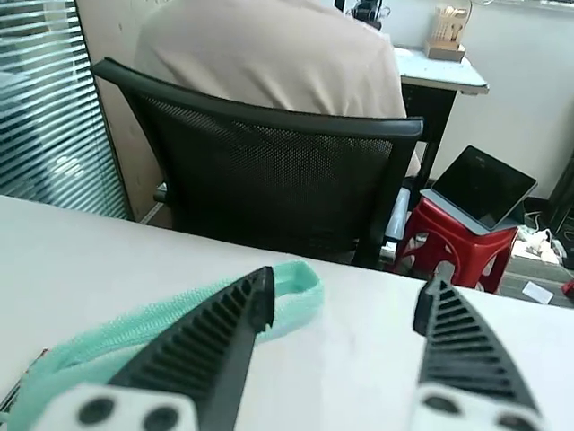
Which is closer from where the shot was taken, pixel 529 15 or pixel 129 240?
pixel 129 240

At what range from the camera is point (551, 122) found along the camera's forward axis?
2048 mm

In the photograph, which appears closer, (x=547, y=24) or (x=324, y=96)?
(x=324, y=96)

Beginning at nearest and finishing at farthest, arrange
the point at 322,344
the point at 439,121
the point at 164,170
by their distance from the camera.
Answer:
the point at 322,344 → the point at 164,170 → the point at 439,121

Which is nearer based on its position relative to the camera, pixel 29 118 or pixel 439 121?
pixel 29 118

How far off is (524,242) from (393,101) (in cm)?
179.0

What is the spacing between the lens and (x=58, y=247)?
1.656 ft

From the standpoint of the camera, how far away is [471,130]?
2143 mm

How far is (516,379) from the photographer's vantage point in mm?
81

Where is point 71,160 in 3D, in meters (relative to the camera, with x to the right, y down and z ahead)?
(-0.605, -0.149, 1.094)

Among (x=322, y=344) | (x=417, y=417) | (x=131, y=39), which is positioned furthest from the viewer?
(x=131, y=39)

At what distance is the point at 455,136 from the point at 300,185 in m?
1.814

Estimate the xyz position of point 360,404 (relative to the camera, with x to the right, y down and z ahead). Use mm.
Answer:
(60, 173, 372)

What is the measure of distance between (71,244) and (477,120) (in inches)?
82.27

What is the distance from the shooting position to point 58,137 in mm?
1041

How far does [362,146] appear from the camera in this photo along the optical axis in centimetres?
54.3

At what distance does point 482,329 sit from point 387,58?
1.661 feet

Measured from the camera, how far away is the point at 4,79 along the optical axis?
878 mm

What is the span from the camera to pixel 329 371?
0.397 metres

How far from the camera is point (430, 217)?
136.3 cm

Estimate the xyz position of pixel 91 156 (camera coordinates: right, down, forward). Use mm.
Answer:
(-581, -168, 1156)

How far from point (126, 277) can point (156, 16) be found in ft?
1.293

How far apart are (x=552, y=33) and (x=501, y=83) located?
29.4 centimetres
